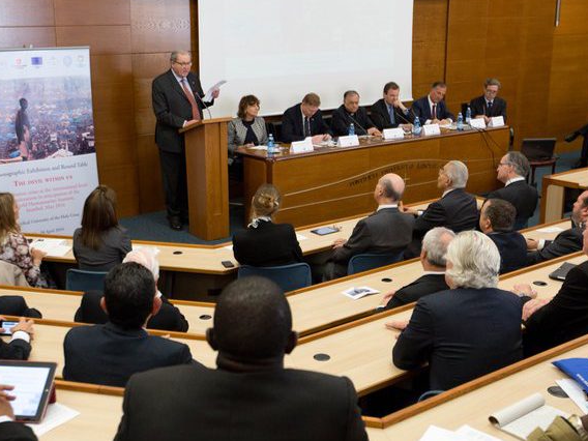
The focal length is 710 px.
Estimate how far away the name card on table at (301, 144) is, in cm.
758.6
